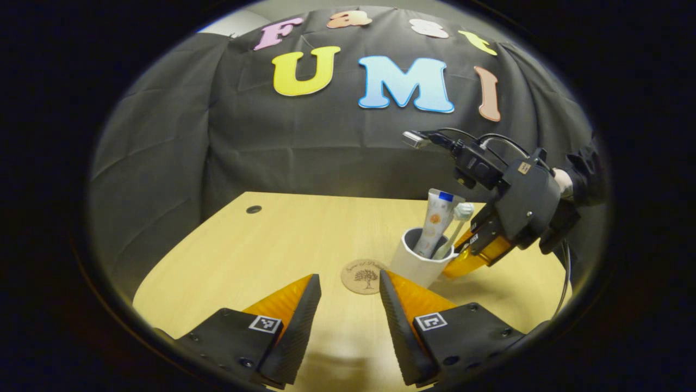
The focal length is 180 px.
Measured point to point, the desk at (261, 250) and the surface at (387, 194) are 0.565 m apart.
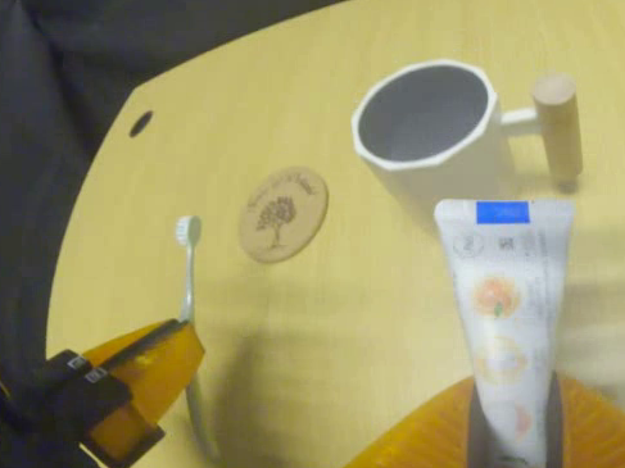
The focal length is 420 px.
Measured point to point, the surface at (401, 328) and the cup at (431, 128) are 0.146 m apart.
